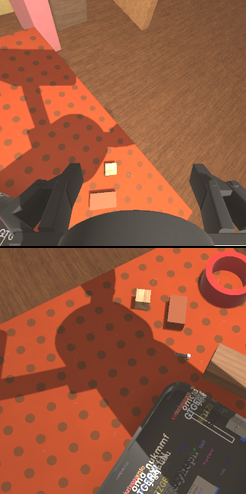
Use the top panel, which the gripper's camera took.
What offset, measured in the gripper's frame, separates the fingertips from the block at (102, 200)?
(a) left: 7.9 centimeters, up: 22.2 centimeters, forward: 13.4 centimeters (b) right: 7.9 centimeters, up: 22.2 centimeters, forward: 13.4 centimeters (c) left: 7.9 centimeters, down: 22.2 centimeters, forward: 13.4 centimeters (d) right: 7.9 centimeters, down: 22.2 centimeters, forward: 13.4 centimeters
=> (c) left: 7.9 centimeters, down: 22.2 centimeters, forward: 13.4 centimeters
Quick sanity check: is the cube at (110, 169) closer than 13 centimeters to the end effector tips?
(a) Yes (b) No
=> (b) No
